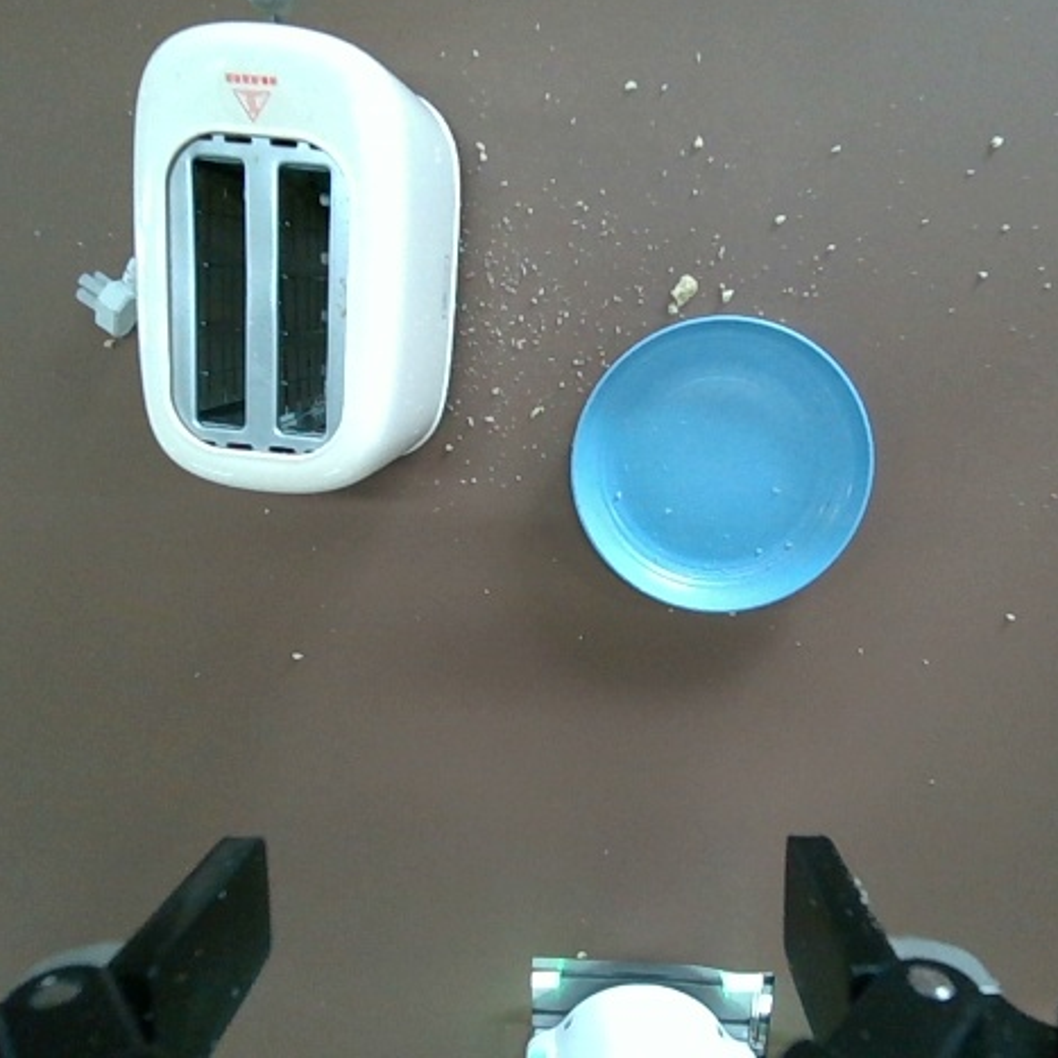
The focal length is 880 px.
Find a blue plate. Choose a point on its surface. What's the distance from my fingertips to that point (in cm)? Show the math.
Where the fingertips would meet: at (529, 855), depth ≈ 16.4 cm
Blue plate: at (726, 445), depth ≈ 59.0 cm
Forward = object depth − fingertip depth = 59.0 − 16.4 = 42.6 cm
Right of the fingertips ≈ 10.5 cm
Down from the fingertips ≈ -11.5 cm
Straight-line distance = √(forward² + right² + down²) = √(42.6² + 10.5² + (-11.5)²) = 45.4 cm
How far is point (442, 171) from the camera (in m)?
0.503
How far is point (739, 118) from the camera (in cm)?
54.3
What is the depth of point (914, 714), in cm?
64.0
